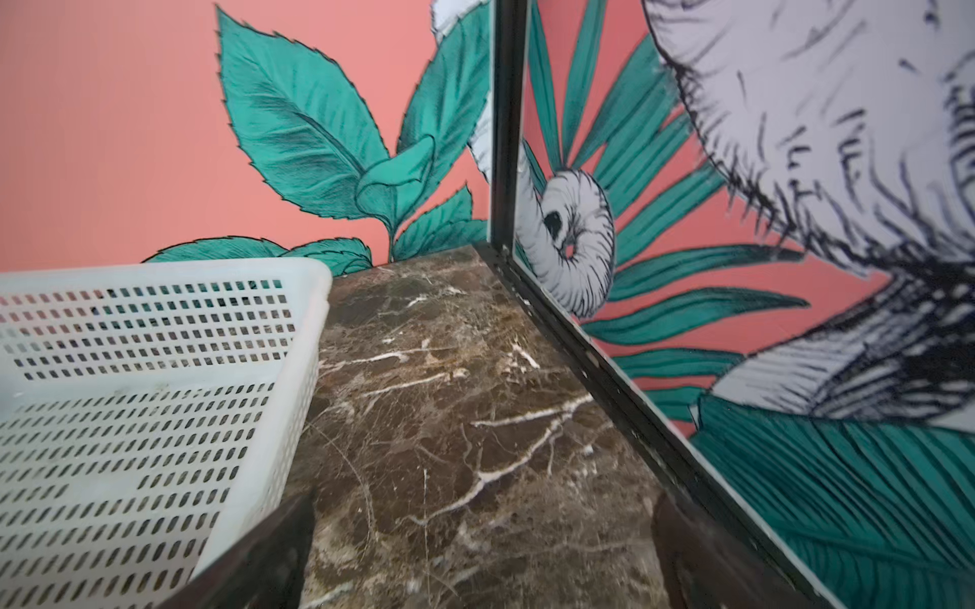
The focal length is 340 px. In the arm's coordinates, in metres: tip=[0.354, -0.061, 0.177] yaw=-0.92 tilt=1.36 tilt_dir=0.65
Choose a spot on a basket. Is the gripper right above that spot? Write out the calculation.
Basket: pixel (158, 369)
Where the gripper would land: below the image
Gap right in the image ≈ -0.319 m
Gap up in the image ≈ 0.183 m
Image right, in the arm's axes = (cos(yaw), sin(yaw)) = (cos(-0.92), sin(-0.92)) = (0.606, -0.796)
Image up, in the arm's axes = (-sin(yaw), cos(yaw)) = (0.796, 0.606)
Move = gap right × image right + gap up × image up = -0.319 × (0.606, -0.796) + 0.183 × (0.796, 0.606) = (-0.048, 0.365) m
Target = tip + move = (0.354, -0.061) + (-0.048, 0.365) = (0.306, 0.304) m
Length of the move = √((-0.048)² + 0.365²) = 0.368 m
Lined up (within 0.02 m)? 0.368 ≥ 0.02, so no
